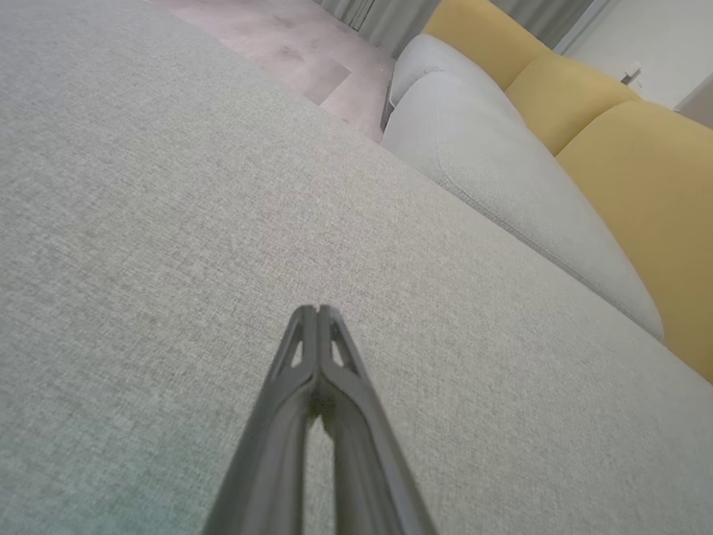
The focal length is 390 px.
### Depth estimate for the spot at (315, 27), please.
2475 millimeters

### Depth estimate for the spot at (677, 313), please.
801 millimeters

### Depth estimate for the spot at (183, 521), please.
102 millimeters

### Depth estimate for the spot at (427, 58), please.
1781 millimeters

